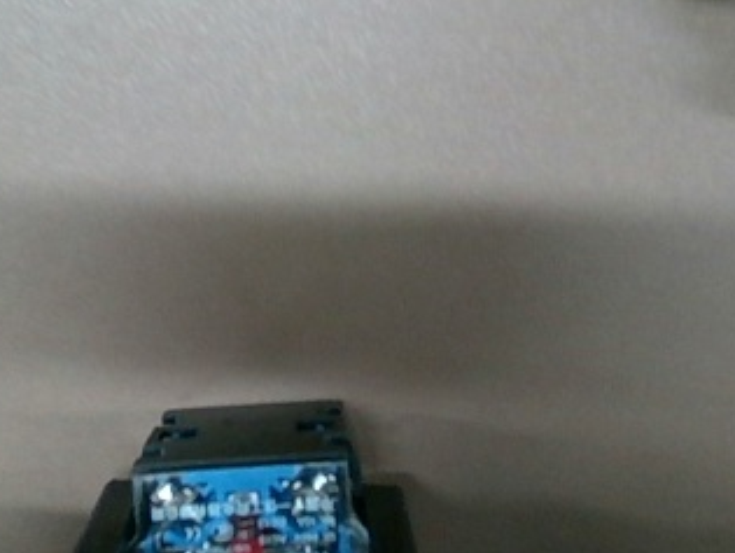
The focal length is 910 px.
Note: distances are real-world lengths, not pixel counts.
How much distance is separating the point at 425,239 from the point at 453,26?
0.037m

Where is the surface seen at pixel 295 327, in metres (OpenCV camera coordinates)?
(-0.013, 0.009, 0.162)

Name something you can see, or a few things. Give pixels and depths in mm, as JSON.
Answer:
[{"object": "button", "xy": [246, 547], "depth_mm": 139}]

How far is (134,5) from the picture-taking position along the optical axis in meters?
0.149

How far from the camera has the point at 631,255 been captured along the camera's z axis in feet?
0.539

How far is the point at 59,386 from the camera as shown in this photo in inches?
6.32

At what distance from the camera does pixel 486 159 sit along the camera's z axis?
15.9 centimetres

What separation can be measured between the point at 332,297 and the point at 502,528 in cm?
5.4

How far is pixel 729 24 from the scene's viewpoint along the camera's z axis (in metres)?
0.158

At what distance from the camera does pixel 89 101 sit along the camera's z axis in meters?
0.152

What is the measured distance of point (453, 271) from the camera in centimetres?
16.3

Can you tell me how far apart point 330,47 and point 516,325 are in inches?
2.34

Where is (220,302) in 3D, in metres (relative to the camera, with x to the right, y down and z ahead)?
(-0.026, 0.004, 0.160)

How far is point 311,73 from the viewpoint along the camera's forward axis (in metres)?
0.154

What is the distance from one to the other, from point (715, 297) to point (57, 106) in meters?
0.121

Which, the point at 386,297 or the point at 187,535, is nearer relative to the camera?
the point at 187,535

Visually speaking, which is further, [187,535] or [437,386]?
[437,386]
